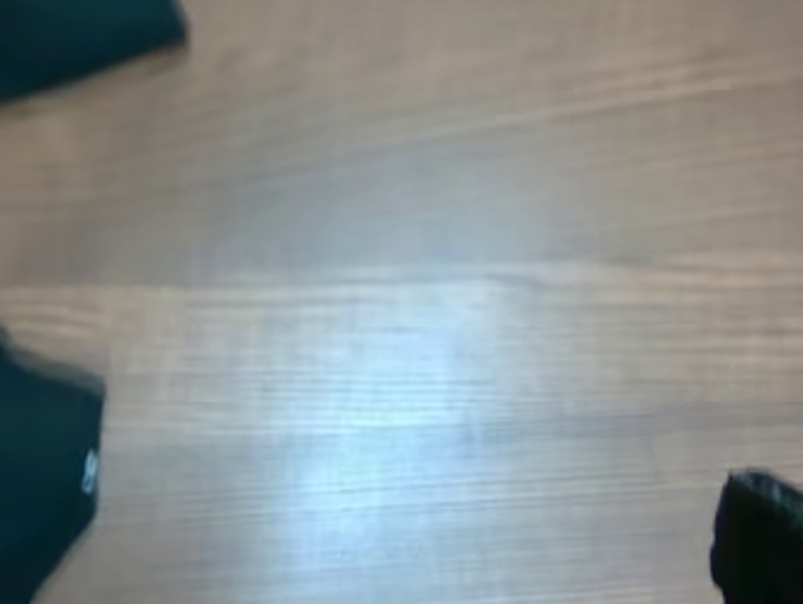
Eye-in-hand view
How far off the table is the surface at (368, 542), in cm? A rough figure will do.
~0 centimeters
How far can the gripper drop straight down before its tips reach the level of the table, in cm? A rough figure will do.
~25 centimeters
